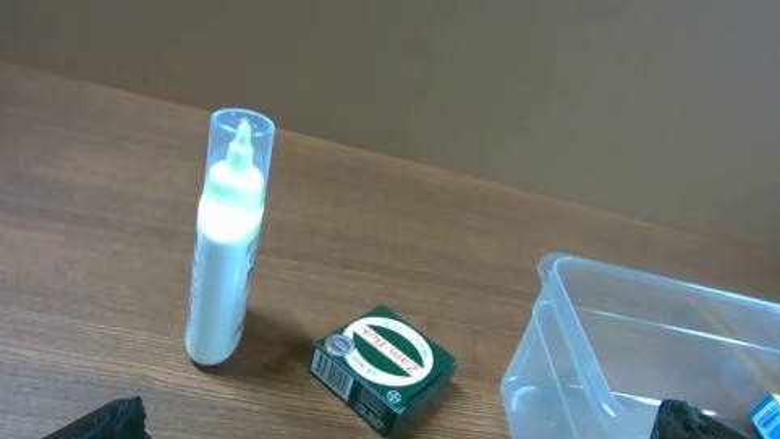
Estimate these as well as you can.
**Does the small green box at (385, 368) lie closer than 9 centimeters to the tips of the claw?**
Nope

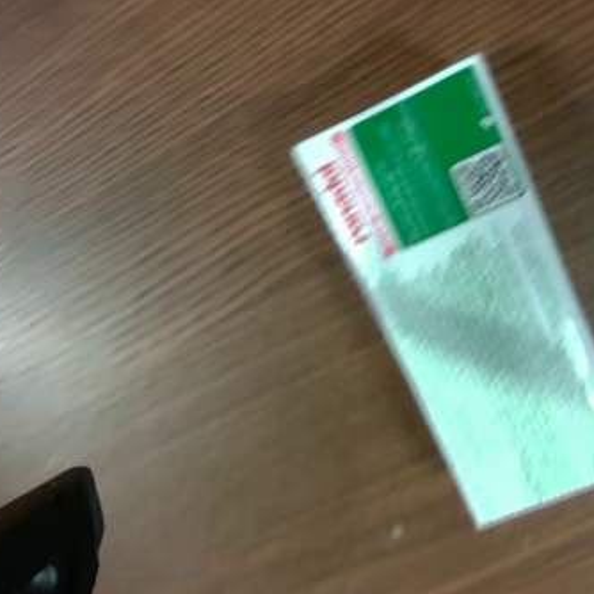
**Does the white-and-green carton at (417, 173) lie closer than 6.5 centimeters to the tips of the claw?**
Nope

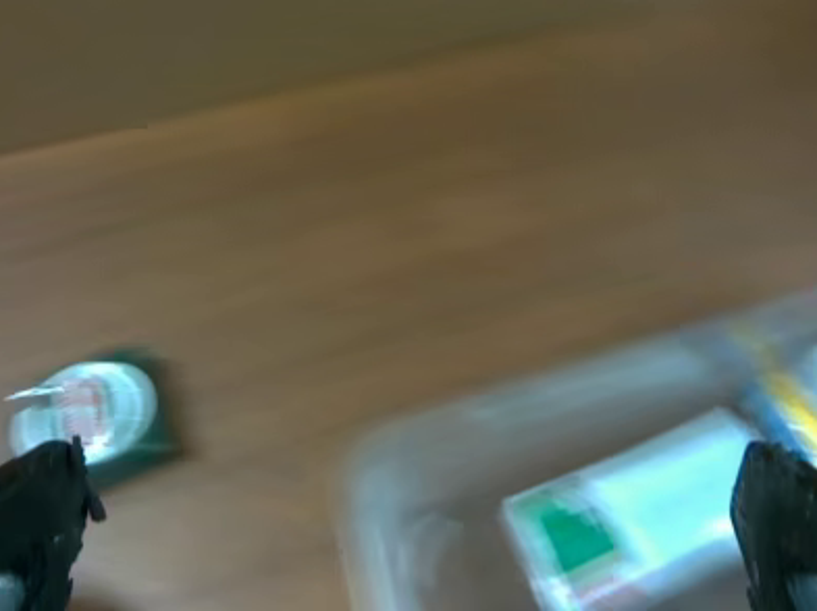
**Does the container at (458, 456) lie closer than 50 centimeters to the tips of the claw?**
Yep

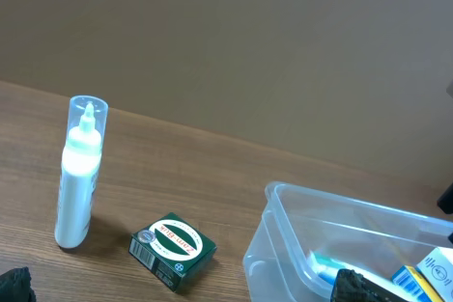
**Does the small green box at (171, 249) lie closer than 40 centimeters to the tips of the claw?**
Yep

